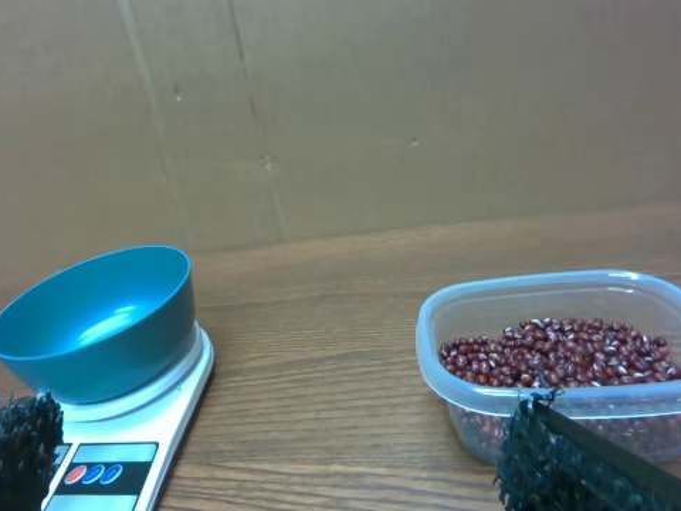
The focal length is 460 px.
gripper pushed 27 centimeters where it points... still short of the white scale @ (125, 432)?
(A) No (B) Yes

A

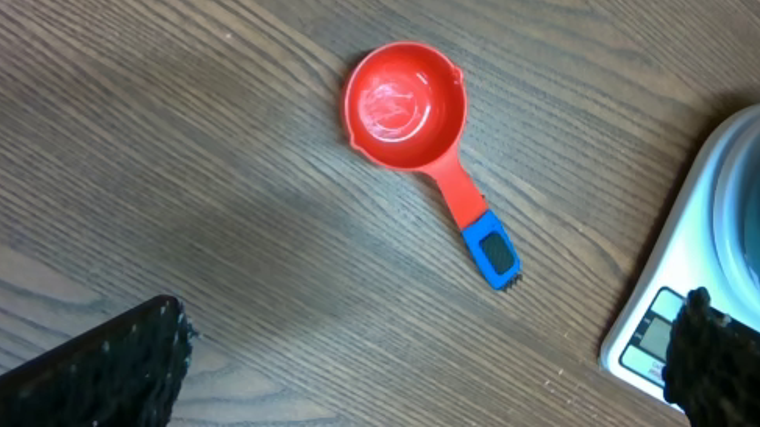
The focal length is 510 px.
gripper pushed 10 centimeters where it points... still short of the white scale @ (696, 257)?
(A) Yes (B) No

A

